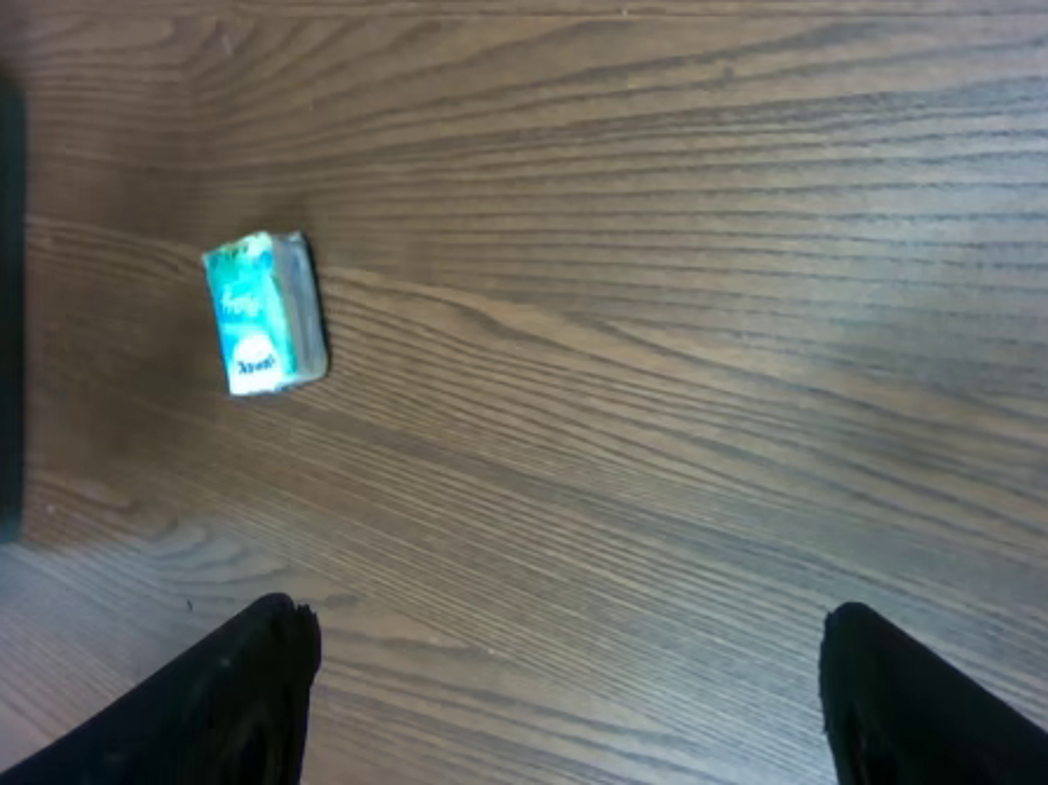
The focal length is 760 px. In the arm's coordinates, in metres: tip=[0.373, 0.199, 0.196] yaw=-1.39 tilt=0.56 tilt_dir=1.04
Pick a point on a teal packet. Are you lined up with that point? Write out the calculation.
Teal packet: pixel (259, 272)
Where the gripper would land: (824, 418)
Gap right in the image ≈ -0.258 m
Gap up in the image ≈ 0.056 m
Image right, in the arm's axes = (cos(yaw), sin(yaw)) = (cos(-1.39), sin(-1.39)) = (0.180, -0.984)
Image up, in the arm's axes = (-sin(yaw), cos(yaw)) = (0.984, 0.180)
Move = gap right × image right + gap up × image up = -0.258 × (0.180, -0.984) + 0.056 × (0.984, 0.180) = (0.009, 0.264) m
New position = tip + move = (0.373, 0.199) + (0.009, 0.264) = (0.382, 0.463) m
Distance to move = √(0.009² + 0.264²) = 0.264 m
Lined up (within 0.02 m)? 0.264 ≥ 0.02, so no
